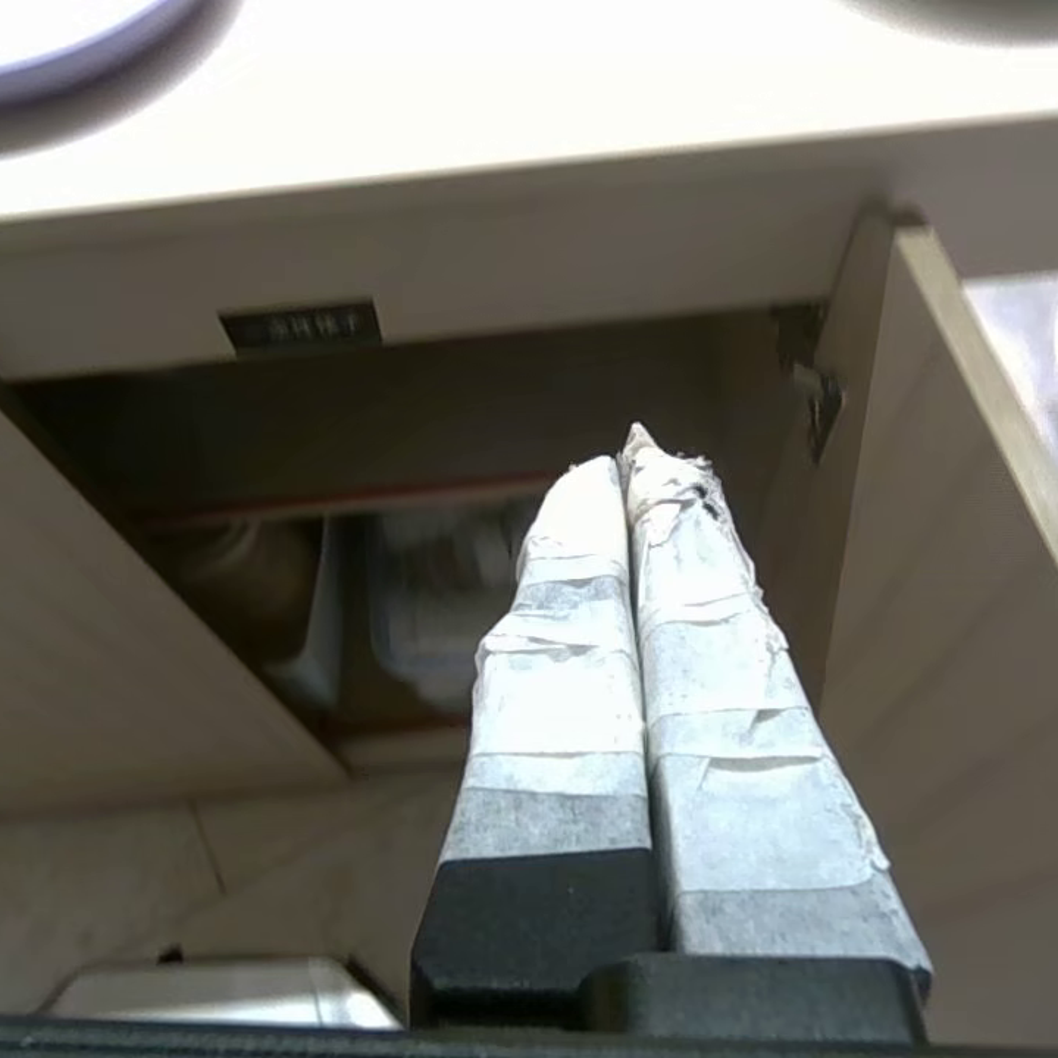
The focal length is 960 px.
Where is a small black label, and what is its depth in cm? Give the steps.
Location: (312, 328)
Edge pixels: (228, 335), (377, 323)
Size in the image = √((377 − 228)² + (335 − 323)²) = 149 px
True size ≈ 6.6 cm
Depth = focal length × true size ÷ size in the image = 960 × 6.6 ÷ 149 = 42.5 cm
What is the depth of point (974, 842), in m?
0.398
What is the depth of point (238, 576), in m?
0.881
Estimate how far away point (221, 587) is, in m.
0.876
